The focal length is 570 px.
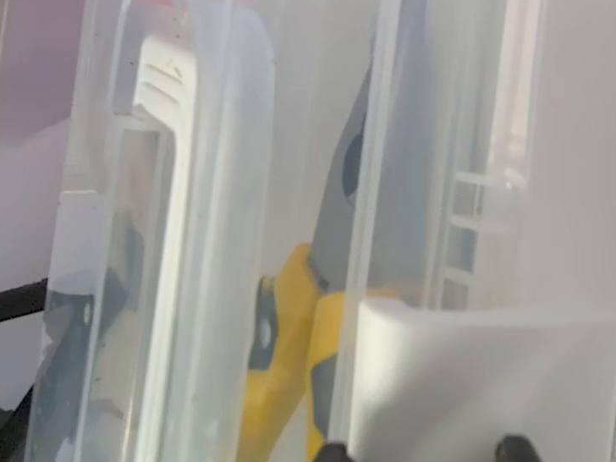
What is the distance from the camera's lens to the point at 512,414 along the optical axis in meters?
0.092

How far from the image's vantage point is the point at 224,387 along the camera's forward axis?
116 mm

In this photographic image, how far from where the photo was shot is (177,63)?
124mm

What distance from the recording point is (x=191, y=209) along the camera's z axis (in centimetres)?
11.4

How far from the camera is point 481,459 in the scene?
0.295 feet

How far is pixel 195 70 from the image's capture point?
0.114m

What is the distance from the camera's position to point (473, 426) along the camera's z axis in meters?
0.089

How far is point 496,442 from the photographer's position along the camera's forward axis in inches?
3.58
